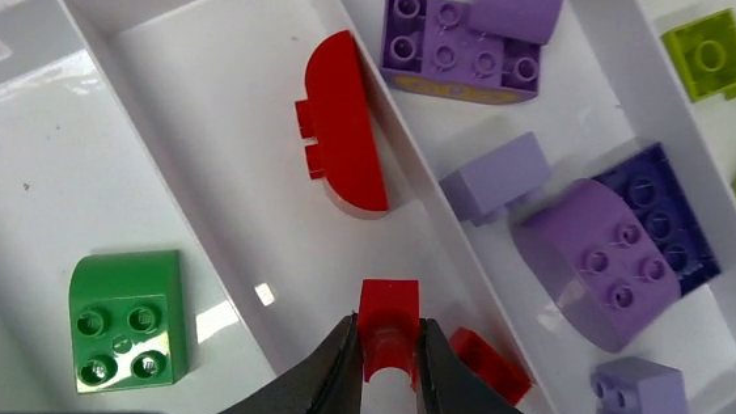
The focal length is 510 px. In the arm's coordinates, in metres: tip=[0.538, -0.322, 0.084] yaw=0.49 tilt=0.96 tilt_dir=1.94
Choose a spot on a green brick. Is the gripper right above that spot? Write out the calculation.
Green brick: at (126, 298)
Where the gripper would land: (390, 326)
Gap right in the image: about -0.086 m
Gap up in the image: about 0.007 m
Image right, in the arm's axes = (cos(yaw), sin(yaw)) = (cos(0.49), sin(0.49)) = (0.882, 0.471)
Image up, in the arm's axes = (-sin(yaw), cos(yaw)) = (-0.471, 0.882)
Move = gap right * image right + gap up * image up = -0.086 * (0.882, 0.471) + 0.007 * (-0.471, 0.882) = (-0.079, -0.034) m
Goal = tip + move = (0.538, -0.322) + (-0.079, -0.034) = (0.459, -0.356) m
Distance to move = sqrt((-0.079)^2 + (-0.034)^2) = 0.086 m
Lined up (within 0.02 m)? 0.086 >= 0.02, so no
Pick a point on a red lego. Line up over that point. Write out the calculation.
Red lego: at (331, 117)
Where the gripper would land: (390, 326)
Gap right in the image: about -0.017 m
Gap up in the image: about 0.069 m
Image right, in the arm's axes = (cos(yaw), sin(yaw)) = (cos(0.49), sin(0.49)) = (0.882, 0.471)
Image up, in the arm's axes = (-sin(yaw), cos(yaw)) = (-0.471, 0.882)
Move = gap right * image right + gap up * image up = -0.017 * (0.882, 0.471) + 0.069 * (-0.471, 0.882) = (-0.047, 0.053) m
Goal = tip + move = (0.538, -0.322) + (-0.047, 0.053) = (0.491, -0.269) m
Distance to move = sqrt((-0.047)^2 + 0.053^2) = 0.071 m
Lined up already (within 0.02 m)? 0.071 >= 0.02, so no
